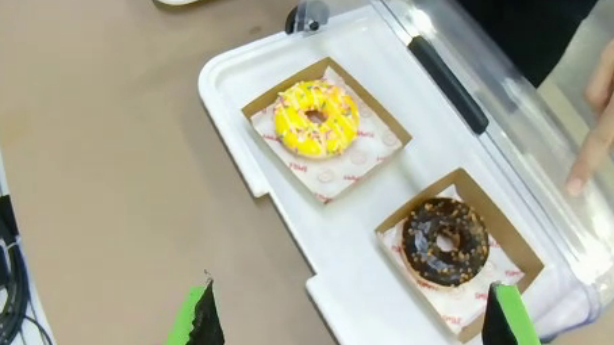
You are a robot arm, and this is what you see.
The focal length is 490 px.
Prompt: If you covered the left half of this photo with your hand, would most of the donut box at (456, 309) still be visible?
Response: yes

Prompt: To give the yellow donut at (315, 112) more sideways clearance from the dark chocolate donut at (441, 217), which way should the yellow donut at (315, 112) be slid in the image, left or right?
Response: left

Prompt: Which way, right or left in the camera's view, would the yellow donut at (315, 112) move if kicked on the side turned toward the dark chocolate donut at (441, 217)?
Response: left

